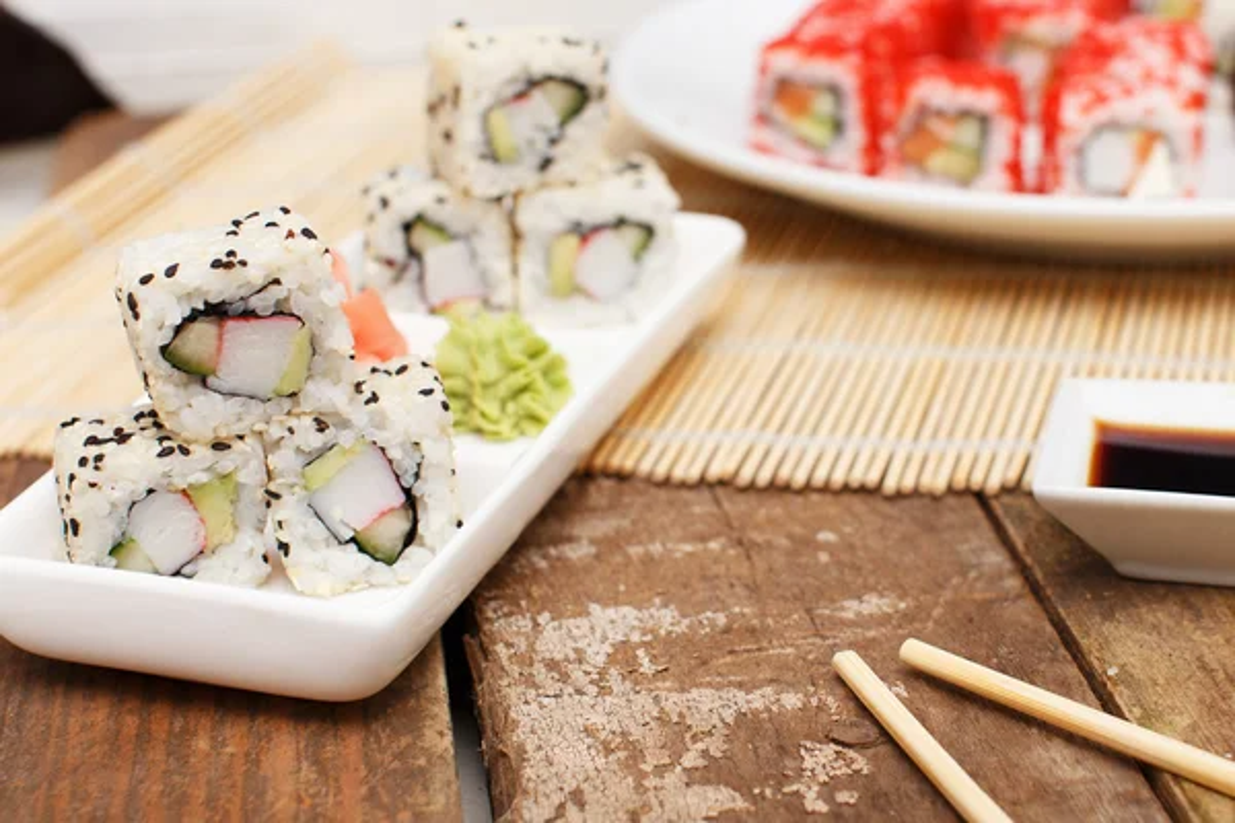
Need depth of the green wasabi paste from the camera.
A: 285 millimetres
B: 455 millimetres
B
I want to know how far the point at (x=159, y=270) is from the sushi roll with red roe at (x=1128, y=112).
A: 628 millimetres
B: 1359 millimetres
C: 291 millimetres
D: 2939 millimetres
C
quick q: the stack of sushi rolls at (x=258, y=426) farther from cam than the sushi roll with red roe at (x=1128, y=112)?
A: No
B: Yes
A
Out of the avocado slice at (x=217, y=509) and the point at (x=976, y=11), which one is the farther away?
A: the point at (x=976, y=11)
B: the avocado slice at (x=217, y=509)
A
